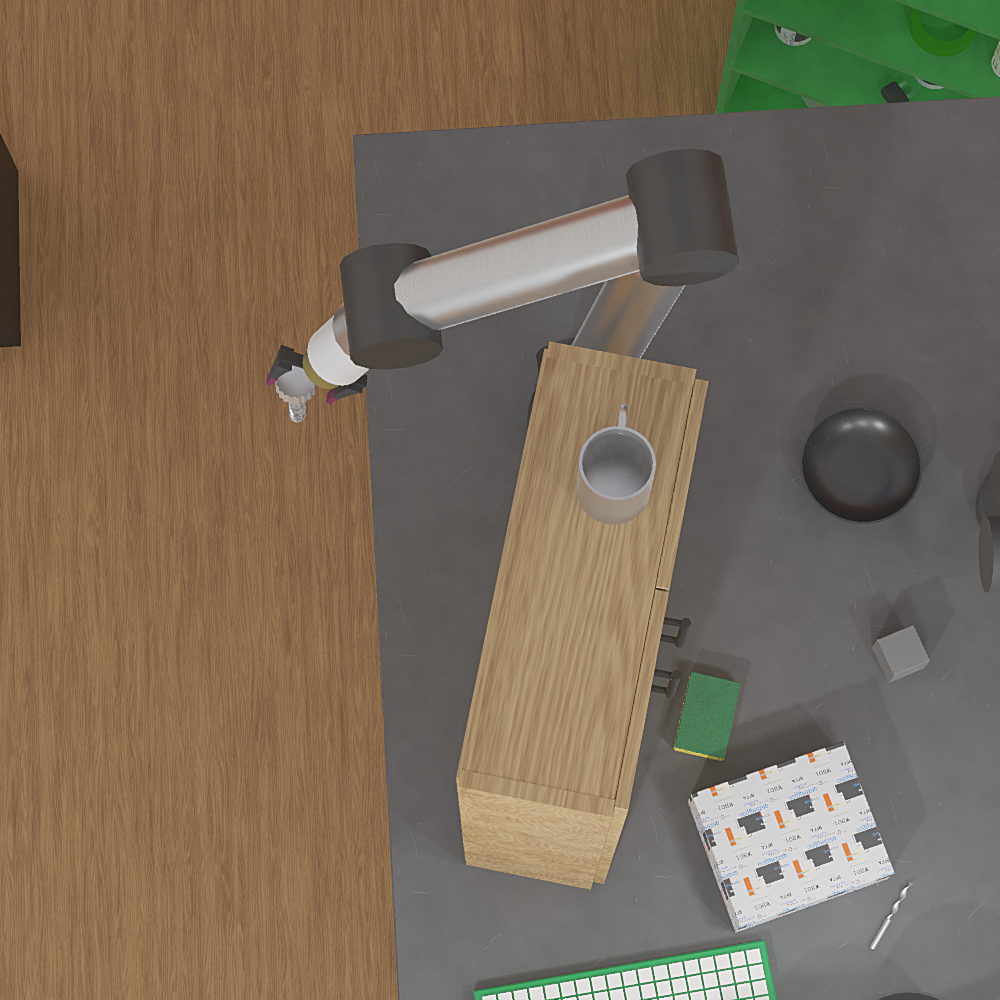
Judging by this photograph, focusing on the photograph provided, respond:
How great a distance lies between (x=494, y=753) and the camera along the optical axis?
253.1cm

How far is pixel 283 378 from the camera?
2.98m

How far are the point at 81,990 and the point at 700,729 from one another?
4.229 feet

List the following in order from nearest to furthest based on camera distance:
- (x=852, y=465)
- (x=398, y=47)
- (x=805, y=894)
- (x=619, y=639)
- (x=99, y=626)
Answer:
(x=619, y=639), (x=805, y=894), (x=852, y=465), (x=99, y=626), (x=398, y=47)

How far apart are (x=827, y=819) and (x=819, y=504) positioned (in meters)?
0.40

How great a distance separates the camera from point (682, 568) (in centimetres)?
321.7

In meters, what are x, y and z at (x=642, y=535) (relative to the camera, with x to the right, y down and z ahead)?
(0.145, 0.036, 2.590)

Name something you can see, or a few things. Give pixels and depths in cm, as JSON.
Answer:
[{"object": "cube", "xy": [900, 653], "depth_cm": 313.8}, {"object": "mug", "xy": [615, 473], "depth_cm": 260.3}]

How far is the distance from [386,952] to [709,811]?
1032 millimetres

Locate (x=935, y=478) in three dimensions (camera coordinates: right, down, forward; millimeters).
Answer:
(555, -27, 3248)

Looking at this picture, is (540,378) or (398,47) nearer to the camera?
(540,378)

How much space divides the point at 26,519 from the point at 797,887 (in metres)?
1.62

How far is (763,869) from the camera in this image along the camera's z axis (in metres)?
3.05

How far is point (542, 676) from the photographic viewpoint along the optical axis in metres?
2.55

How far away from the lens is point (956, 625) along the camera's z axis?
3198 millimetres

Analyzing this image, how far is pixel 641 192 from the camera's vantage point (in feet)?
8.49

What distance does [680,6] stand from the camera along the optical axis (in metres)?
4.37

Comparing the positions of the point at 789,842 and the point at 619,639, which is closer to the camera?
the point at 619,639
